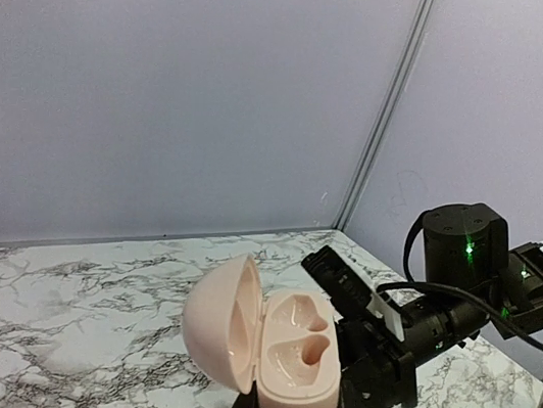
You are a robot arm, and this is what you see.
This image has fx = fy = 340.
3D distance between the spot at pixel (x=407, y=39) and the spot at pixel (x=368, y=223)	21.4 inches
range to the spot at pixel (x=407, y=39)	33.0 inches
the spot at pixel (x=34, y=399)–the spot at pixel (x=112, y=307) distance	7.3 inches
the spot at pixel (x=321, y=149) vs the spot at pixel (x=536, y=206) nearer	the spot at pixel (x=536, y=206)
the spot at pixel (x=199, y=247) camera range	26.2 inches
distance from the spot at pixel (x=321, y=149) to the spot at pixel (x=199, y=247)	15.3 inches
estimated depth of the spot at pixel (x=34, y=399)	10.6 inches
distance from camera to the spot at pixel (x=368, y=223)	38.2 inches
